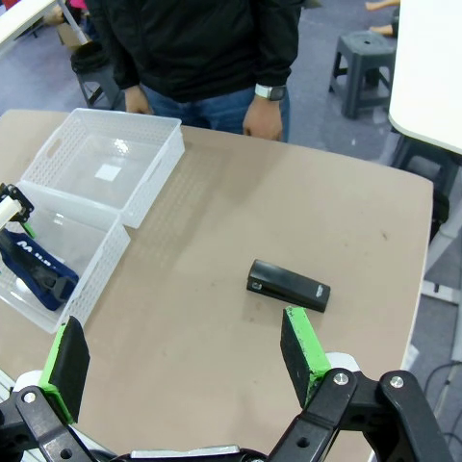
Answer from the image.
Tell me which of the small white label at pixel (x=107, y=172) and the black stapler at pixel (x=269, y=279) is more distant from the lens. small white label
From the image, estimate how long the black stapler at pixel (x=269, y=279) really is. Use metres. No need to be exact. 0.11
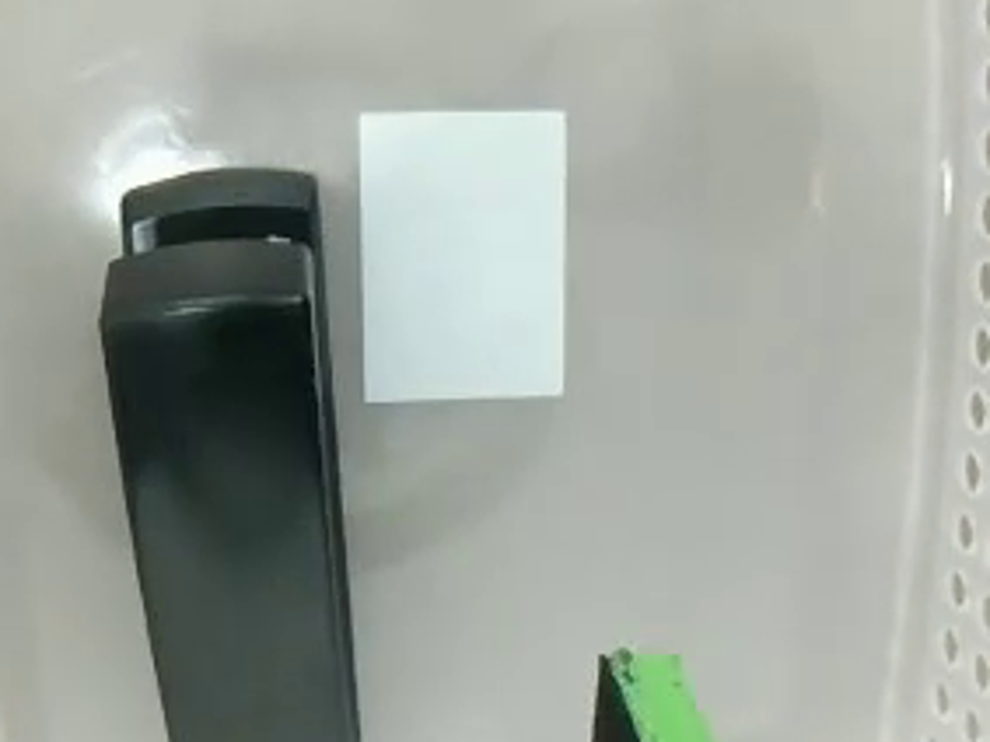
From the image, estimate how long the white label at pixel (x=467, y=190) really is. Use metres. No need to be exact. 0.05
